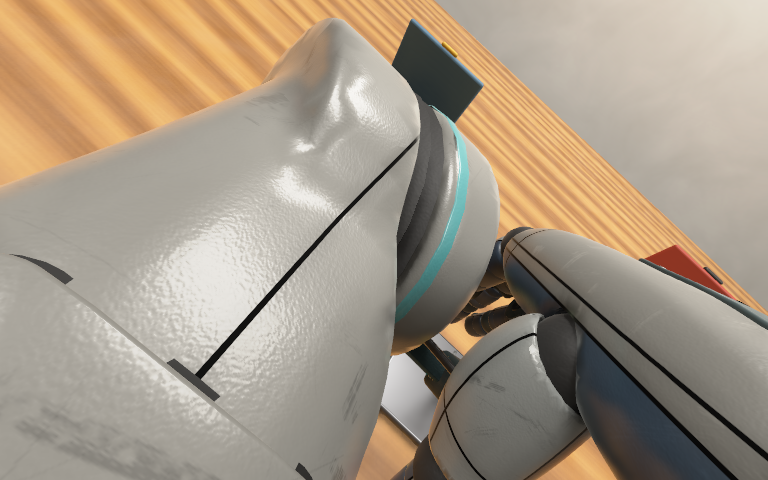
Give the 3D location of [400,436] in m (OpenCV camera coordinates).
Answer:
(0.014, 0.166, 0.287)

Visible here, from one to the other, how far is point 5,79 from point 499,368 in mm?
429

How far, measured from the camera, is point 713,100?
1.462 meters

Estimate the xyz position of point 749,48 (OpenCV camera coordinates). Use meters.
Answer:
(1.440, -0.754, 1.343)

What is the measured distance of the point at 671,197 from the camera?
66.91 inches

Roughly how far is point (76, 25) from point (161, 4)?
0.127 meters

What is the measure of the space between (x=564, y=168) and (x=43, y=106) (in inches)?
41.42

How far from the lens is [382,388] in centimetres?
5.2

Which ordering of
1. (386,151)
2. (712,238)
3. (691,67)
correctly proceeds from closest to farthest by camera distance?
(386,151), (691,67), (712,238)

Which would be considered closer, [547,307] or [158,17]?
[547,307]

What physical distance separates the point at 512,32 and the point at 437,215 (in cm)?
198.9

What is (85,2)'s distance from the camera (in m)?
0.376

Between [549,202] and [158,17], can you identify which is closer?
[158,17]

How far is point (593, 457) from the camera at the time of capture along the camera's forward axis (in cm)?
39.1

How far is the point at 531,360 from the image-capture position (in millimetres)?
73

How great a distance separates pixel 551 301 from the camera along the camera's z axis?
0.273 feet

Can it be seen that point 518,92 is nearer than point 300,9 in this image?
No

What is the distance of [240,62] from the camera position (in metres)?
0.461

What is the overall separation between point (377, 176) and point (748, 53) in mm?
2068

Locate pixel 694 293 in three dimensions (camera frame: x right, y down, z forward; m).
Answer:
(0.059, 0.010, 0.065)

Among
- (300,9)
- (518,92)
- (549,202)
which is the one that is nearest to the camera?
(300,9)

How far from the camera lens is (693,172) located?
1.612 meters
